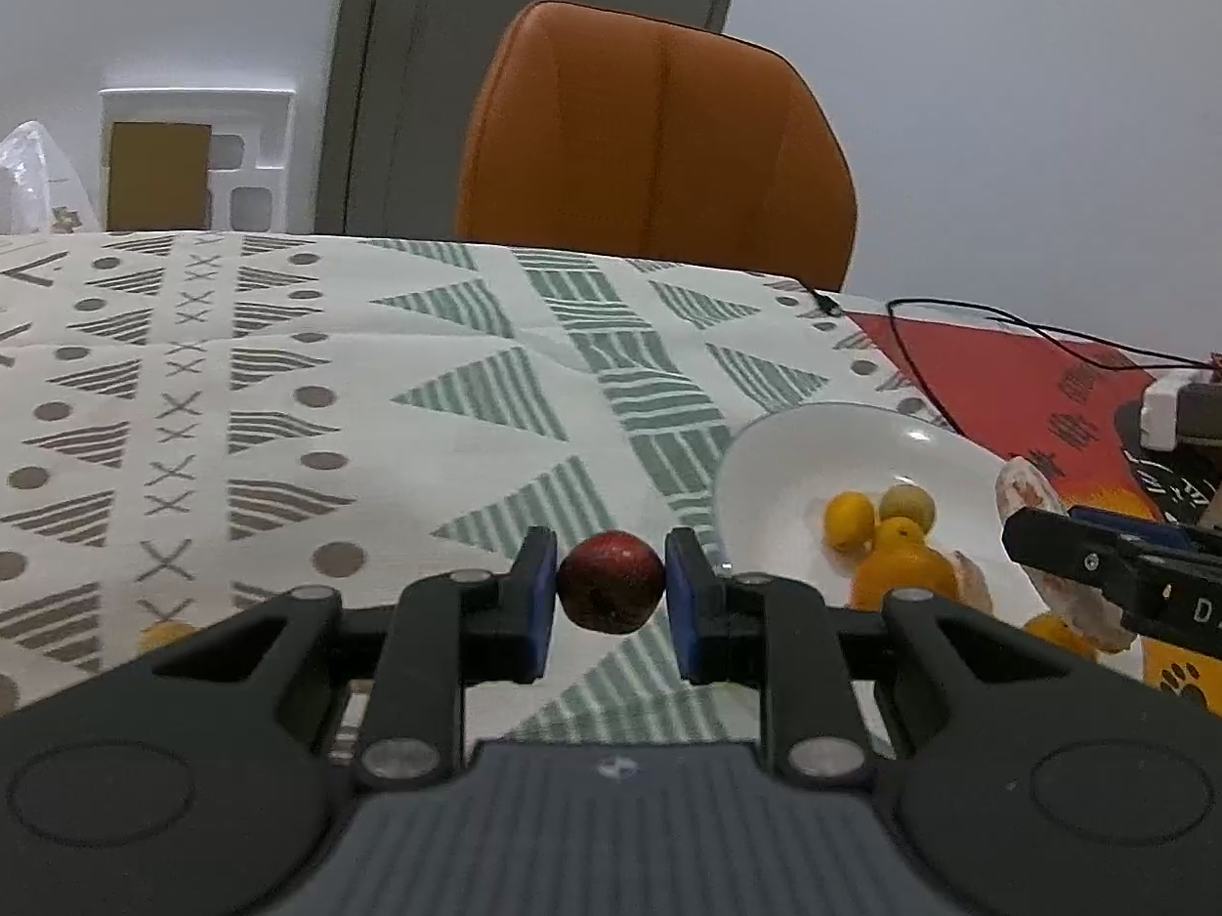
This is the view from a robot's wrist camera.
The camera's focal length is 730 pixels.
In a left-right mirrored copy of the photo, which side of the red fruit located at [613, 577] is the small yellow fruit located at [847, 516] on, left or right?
Left
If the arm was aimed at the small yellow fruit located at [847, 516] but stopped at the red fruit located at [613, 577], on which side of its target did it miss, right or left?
Left
